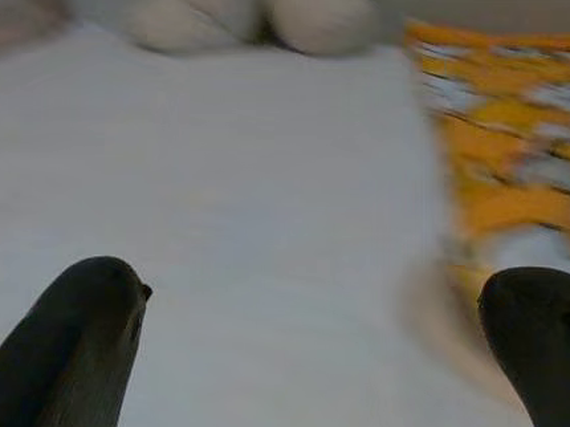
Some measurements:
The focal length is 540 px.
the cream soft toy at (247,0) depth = 100 cm
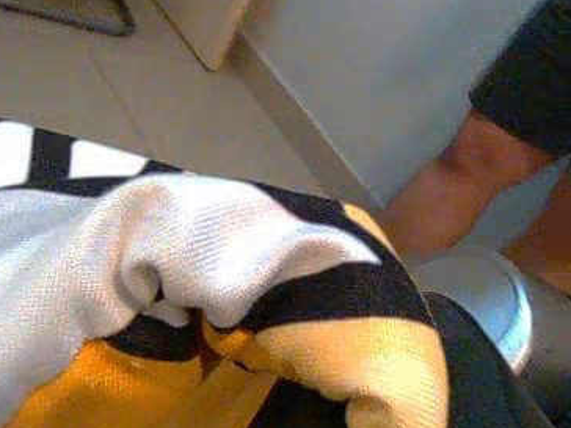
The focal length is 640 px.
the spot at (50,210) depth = 10 cm
